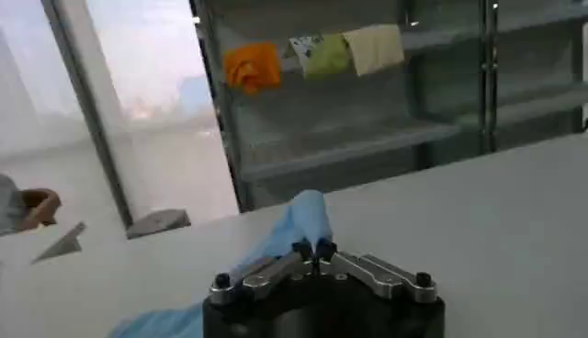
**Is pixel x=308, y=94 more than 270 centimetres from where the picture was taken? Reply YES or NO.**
NO

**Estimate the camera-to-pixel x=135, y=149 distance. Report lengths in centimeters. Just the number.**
160

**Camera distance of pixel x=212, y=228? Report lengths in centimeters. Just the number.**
56

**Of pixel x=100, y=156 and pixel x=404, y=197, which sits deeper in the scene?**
pixel x=100, y=156

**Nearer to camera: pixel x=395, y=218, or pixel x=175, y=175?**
pixel x=395, y=218

